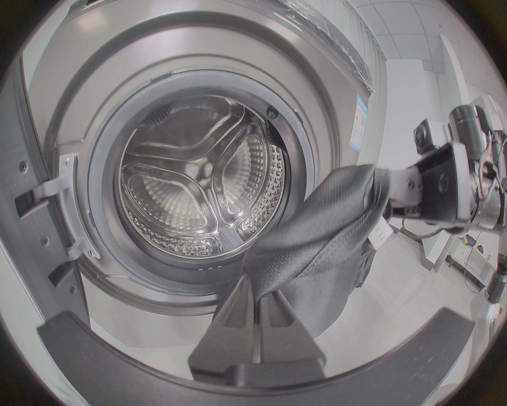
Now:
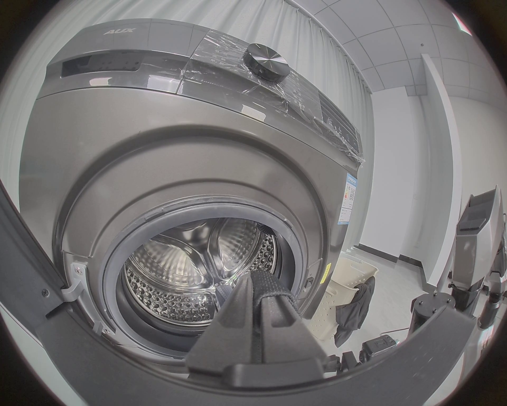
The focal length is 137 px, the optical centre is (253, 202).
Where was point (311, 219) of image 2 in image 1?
[323, 126]
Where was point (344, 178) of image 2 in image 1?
[355, 98]
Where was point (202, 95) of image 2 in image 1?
out of view
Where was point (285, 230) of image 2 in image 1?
[297, 123]
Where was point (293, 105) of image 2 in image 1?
[299, 14]
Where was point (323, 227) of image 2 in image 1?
[335, 141]
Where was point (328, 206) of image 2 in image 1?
[339, 118]
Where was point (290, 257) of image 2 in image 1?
[302, 166]
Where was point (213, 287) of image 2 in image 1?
[217, 231]
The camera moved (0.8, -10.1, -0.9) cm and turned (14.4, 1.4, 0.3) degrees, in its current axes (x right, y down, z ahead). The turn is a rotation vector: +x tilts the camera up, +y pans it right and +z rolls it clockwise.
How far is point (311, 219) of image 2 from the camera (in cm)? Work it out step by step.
In image 1: (323, 126)
Lens distortion: too large to triangulate
Depth ≈ 22.4 cm
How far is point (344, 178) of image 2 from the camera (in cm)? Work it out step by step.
In image 1: (355, 98)
Lens distortion: too large to triangulate
Depth ≈ 24.5 cm
